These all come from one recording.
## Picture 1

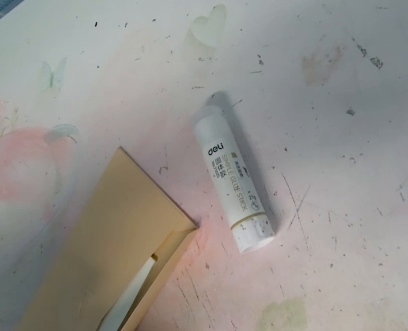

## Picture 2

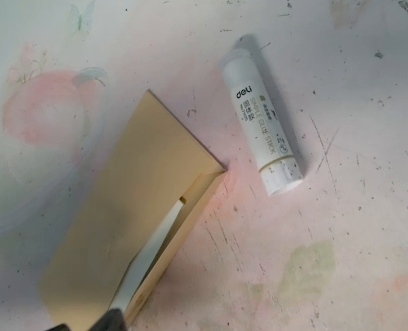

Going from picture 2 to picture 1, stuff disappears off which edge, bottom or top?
bottom
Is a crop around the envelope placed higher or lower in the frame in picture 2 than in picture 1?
higher
